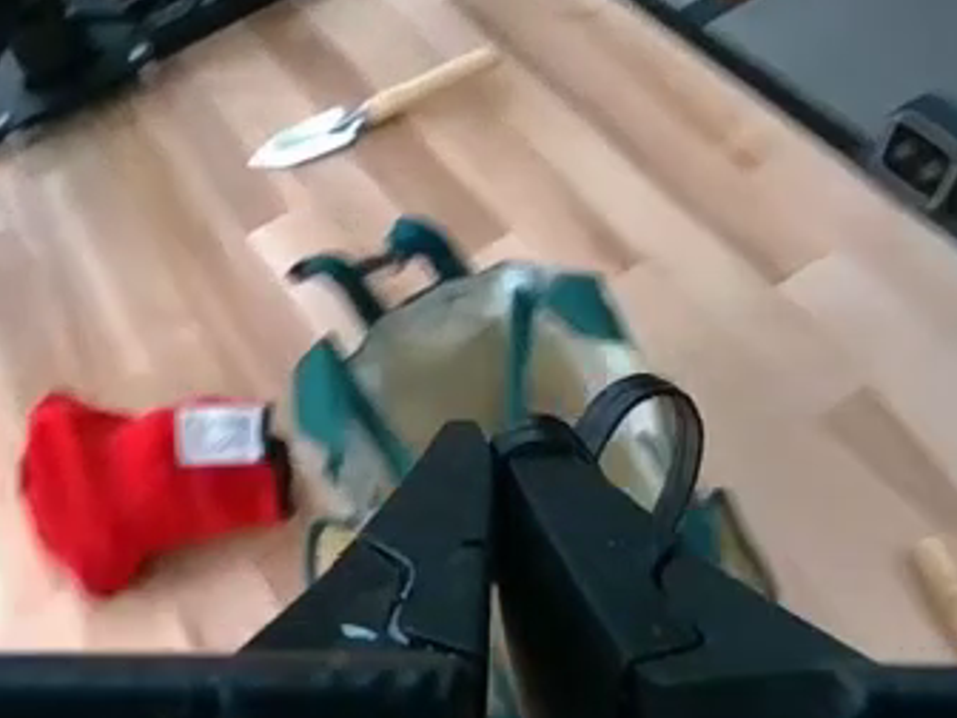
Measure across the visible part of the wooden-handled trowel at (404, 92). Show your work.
Actual span ≈ 18.2 cm
Endpoints: (257, 166), (491, 49)
Span in the image = √((491 - 257)² + (166 - 49)²) = 262 px
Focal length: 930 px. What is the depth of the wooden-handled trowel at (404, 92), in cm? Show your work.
Depth = focal length · actual span / span in the image = 930 · 18.2 / 262 = 64.6 cm
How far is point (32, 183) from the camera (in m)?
0.650
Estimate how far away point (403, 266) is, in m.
0.359
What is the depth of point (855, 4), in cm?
191.5
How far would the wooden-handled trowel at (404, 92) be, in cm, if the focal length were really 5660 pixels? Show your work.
Depth = focal length · actual span / span in the image = 5660 · 18.2 / 262 = 393.2 cm
